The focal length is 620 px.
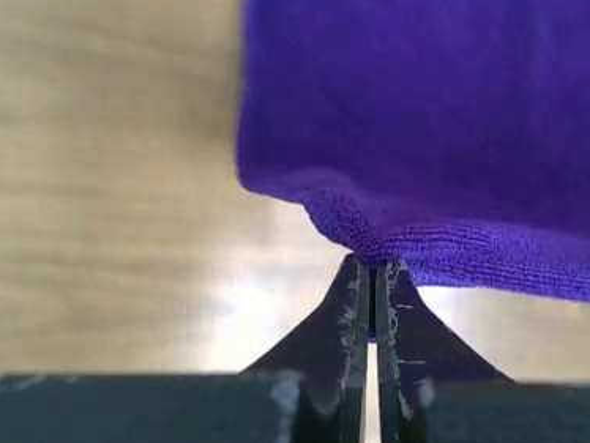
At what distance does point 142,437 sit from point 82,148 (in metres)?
0.269

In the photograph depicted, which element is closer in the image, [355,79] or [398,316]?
[398,316]

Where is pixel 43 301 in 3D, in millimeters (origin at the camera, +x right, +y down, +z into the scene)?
(-111, 35, 293)

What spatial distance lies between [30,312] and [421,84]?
21.0 cm

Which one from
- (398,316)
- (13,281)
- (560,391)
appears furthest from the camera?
(13,281)

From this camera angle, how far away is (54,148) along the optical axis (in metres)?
0.284

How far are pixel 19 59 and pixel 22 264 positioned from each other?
0.089m

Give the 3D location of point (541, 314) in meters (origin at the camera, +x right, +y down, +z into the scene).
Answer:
(0.138, 0.052, 0.333)

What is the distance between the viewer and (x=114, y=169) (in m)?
0.289

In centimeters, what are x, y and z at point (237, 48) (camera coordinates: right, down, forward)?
(-2.6, -8.1, 28.8)

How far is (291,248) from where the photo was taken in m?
0.306

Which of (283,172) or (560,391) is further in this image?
(283,172)

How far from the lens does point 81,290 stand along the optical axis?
29.5cm

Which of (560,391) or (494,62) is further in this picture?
(494,62)

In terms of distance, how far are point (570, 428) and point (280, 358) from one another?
0.192ft

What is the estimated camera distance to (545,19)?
0.305 meters

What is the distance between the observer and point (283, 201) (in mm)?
302

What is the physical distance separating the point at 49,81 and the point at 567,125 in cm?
25.4

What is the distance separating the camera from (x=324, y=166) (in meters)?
0.299

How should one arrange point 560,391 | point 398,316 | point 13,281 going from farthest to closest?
point 13,281
point 398,316
point 560,391

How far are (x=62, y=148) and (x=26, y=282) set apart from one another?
0.061m

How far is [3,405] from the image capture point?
36 millimetres

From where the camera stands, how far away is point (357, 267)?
0.433 ft
